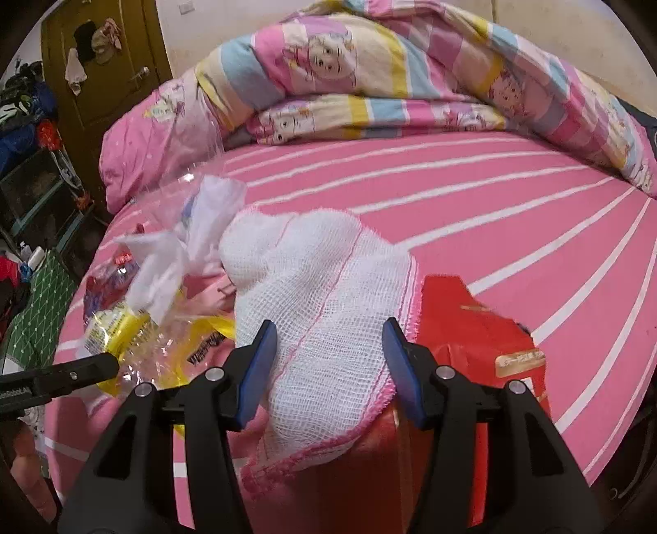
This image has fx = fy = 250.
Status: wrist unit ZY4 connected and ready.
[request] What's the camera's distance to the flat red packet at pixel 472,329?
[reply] 4.5 inches
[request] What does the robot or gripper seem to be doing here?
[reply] It seems to be picking up or moving a white cloth on the bed.
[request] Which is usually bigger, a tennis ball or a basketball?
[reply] A basketball.
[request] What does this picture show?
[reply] A two-jawed gripper with dark blue tips reaches over a pink and white striped bed that holds a white cloth with pink edging, some plastic packets and a colourful cartoon-print blanket.
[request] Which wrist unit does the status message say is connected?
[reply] Unit ZY4.
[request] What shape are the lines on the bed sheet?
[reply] They are long, narrow stripes that curve gently over the bed.
